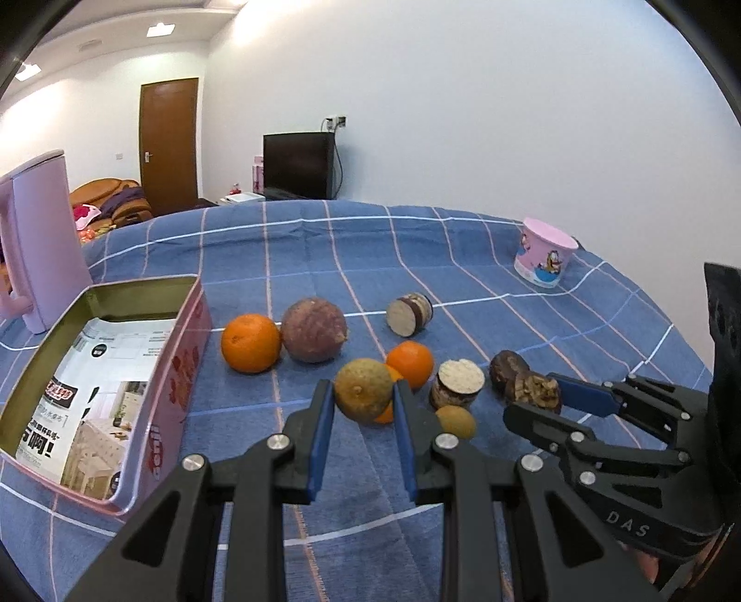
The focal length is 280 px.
Which of the round purple-brown fruit seen at column 312, row 327 or the small yellow-brown fruit seen at column 456, row 421 does not have the other one to its left, from the camera's view?
Answer: the round purple-brown fruit
If you're looking at the round purple-brown fruit seen at column 312, row 327 in the image and want to look at the small yellow-brown fruit seen at column 456, row 421 next, which way do you shift your gaze, left or right?
Answer: right
